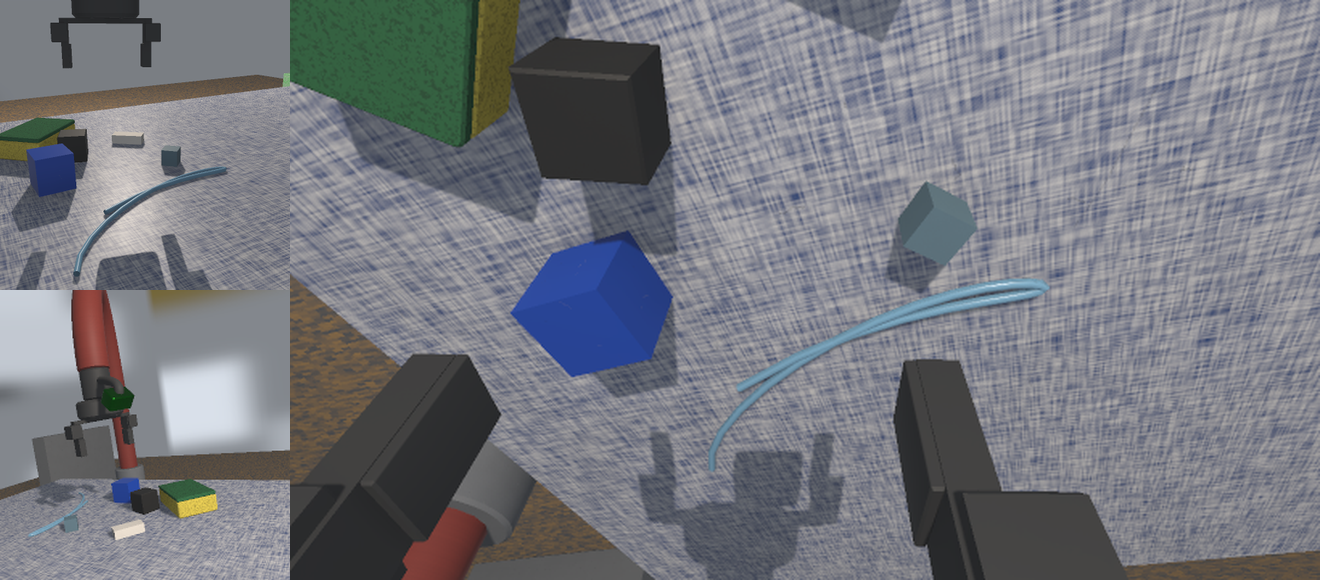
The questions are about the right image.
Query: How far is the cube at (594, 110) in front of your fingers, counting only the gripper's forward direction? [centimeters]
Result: 8.8 cm
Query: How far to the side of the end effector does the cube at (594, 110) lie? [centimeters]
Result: 4.3 cm left
